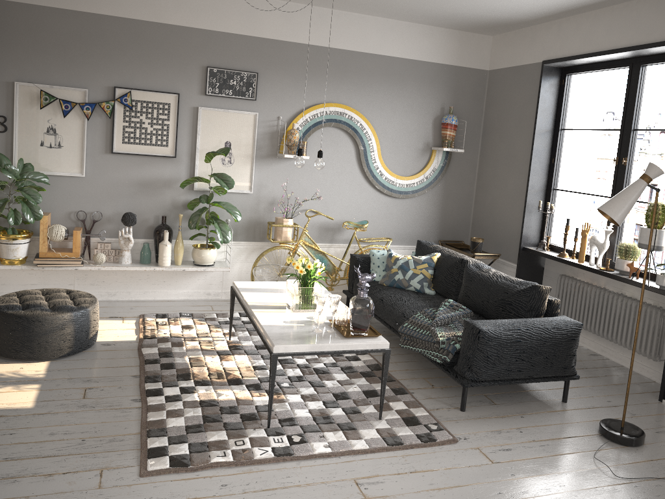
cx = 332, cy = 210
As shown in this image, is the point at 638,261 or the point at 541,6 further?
the point at 541,6

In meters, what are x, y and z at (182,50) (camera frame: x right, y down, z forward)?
(-1.41, -1.50, 5.39)

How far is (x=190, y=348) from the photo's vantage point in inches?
172

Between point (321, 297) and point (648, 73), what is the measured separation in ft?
149

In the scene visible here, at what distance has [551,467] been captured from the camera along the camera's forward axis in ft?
10.3

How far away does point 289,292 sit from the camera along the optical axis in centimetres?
393

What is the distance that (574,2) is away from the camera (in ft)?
15.8

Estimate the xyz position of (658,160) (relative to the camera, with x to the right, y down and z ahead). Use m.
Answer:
(22.80, -3.50, 40.23)

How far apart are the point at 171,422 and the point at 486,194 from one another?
14.2 feet

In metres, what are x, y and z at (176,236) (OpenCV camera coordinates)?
(-1.52, 0.26, 5.61)

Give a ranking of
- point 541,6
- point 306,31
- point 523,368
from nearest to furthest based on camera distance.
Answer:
point 523,368 → point 541,6 → point 306,31

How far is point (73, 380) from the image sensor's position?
3.70 m

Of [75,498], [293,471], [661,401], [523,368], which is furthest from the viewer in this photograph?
[661,401]

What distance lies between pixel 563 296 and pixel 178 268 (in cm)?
364

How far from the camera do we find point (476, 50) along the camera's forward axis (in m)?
6.39

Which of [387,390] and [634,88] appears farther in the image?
[634,88]

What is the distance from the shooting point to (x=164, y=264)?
5.31 m

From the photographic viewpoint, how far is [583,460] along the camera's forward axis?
326cm

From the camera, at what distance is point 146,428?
3.16m

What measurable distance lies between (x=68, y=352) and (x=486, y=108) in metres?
4.85

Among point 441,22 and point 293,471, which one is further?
point 441,22

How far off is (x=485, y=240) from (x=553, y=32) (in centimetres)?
227

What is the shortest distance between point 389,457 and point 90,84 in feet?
13.4
